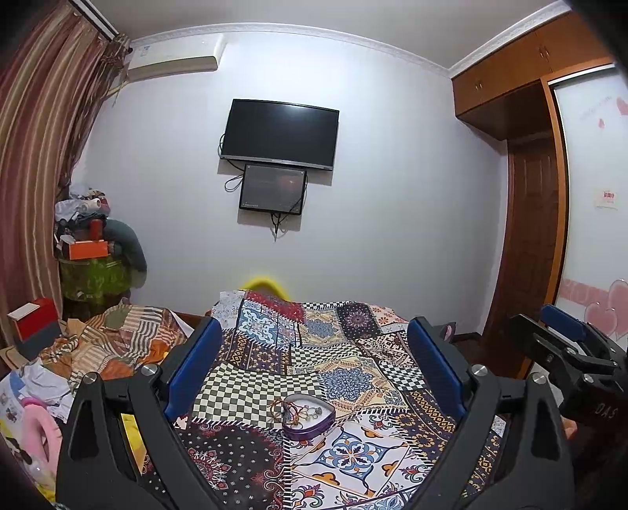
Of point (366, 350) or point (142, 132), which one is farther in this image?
point (142, 132)

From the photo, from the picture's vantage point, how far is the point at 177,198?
1.41 meters

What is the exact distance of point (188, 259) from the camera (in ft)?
4.85

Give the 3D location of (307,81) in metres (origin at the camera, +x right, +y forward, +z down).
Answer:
(-0.054, 1.426, -1.233)

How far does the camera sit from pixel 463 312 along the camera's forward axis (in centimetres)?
188.0

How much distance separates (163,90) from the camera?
1264 mm

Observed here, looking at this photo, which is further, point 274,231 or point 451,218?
point 451,218

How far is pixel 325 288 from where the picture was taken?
5.405 ft

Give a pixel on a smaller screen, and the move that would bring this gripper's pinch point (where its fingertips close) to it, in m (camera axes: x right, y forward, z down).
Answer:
[272,189], offset (-0.260, 1.307, -0.421)

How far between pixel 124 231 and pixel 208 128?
884 mm

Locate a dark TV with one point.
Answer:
(280, 134)

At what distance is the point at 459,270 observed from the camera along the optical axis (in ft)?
5.90

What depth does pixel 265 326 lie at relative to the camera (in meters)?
0.72

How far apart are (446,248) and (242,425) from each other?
187.9cm

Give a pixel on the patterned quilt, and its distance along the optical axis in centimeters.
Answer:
[353, 376], 51.8 centimeters

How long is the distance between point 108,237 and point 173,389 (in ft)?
5.20

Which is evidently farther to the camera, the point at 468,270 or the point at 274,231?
the point at 468,270

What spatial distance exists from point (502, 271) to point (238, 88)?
2654mm

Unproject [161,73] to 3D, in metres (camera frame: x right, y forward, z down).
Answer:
(-1.212, 1.217, -1.422)

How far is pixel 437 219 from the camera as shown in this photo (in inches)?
67.02

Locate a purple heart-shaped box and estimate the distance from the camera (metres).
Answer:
[311, 425], 0.344 metres
